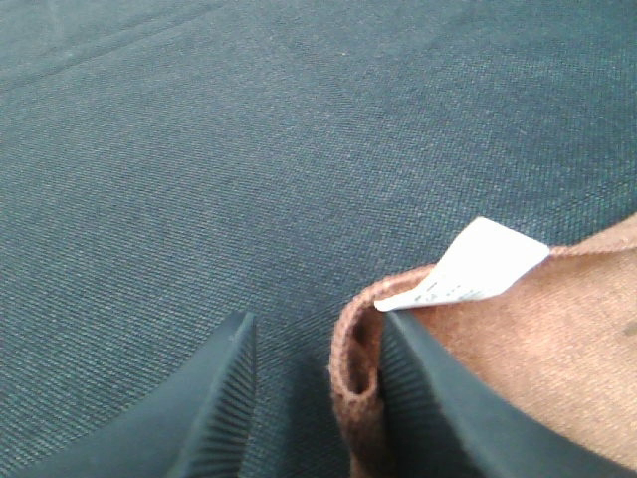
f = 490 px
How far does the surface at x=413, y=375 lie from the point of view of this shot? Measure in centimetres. 9.2 centimetres
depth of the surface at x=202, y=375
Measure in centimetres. 8.6 centimetres
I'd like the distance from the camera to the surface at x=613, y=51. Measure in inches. 9.1 inches
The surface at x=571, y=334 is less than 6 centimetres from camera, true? no
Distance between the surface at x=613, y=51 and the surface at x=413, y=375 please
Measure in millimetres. 212 millimetres
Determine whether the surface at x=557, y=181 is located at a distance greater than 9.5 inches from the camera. no
